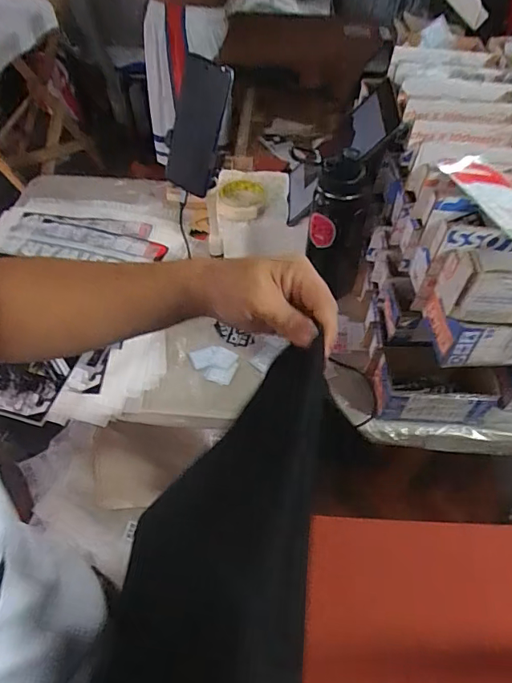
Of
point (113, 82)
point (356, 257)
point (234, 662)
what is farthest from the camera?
point (113, 82)

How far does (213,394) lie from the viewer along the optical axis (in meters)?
0.770

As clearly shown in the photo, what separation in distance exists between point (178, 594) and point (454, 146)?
66.8cm

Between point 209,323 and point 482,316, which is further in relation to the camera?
point 209,323

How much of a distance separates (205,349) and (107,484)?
1.370 ft

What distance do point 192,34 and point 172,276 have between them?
1232 mm

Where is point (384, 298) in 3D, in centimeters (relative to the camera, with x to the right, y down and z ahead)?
(20.2, -6.8, 74.5)

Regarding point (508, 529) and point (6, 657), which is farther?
point (508, 529)

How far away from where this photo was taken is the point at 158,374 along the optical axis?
773 millimetres

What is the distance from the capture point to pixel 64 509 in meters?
0.955

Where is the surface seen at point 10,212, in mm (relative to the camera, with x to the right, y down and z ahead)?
(-544, -286, 1046)

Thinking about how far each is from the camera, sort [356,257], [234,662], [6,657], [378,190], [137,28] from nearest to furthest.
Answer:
[6,657] < [234,662] < [378,190] < [356,257] < [137,28]

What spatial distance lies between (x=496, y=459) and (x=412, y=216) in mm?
830

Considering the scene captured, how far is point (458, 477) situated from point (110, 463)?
0.900 metres

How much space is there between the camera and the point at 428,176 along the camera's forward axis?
1.948 feet

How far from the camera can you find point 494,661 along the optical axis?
43.0 centimetres

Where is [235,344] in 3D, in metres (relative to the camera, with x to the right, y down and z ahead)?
(-0.036, 0.005, 0.840)

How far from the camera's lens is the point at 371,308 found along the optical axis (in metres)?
0.778

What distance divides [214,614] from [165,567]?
2.82 inches

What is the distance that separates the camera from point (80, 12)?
2.335 metres

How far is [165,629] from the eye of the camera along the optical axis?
503 millimetres

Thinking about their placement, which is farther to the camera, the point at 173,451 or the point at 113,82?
the point at 113,82

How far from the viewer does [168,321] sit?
16.93 inches
